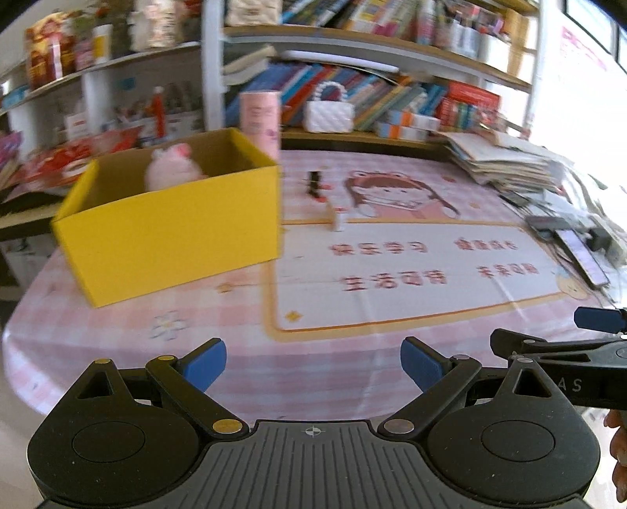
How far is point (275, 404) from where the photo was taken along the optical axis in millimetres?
298

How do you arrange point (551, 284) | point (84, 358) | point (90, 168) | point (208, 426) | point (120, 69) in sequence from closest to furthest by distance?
point (208, 426) < point (84, 358) < point (90, 168) < point (551, 284) < point (120, 69)

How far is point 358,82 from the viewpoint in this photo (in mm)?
678

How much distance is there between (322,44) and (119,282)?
31.31 inches

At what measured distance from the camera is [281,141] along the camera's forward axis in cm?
72.7

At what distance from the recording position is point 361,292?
0.320 meters

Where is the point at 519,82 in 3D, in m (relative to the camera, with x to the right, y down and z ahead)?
(0.641, -0.590, 0.600)

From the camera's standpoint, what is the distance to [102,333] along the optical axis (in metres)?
0.244

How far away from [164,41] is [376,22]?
54.7 cm

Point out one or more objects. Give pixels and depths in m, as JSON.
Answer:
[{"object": "pink plush", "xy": [173, 172], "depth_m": 0.306}, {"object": "yellow box", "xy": [173, 223], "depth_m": 0.259}]

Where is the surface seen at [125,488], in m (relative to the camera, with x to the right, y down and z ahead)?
(-0.035, 0.041, 0.034)

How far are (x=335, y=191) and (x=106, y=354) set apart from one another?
17.31 inches

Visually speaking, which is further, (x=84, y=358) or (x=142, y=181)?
(x=142, y=181)

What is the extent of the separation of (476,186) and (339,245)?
483mm

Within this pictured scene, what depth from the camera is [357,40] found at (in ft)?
1.973

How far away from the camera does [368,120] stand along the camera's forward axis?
2.437ft

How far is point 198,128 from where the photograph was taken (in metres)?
0.775

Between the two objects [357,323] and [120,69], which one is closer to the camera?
[357,323]
